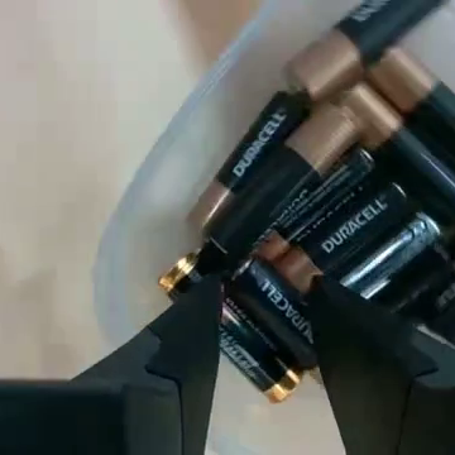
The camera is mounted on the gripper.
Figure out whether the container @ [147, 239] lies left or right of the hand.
From what I can see, left.
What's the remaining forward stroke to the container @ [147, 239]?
Roughly 4 centimetres ahead of the tips.
